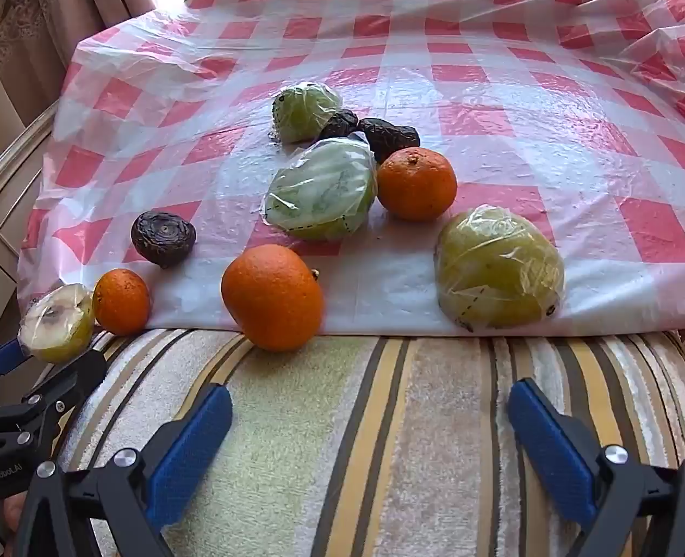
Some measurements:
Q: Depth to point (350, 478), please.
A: around 0.083 metres
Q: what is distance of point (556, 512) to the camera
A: around 0.062 metres
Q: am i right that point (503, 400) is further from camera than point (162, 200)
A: no
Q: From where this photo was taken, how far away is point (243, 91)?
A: around 0.359 metres
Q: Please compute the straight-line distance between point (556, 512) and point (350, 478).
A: around 0.062 metres
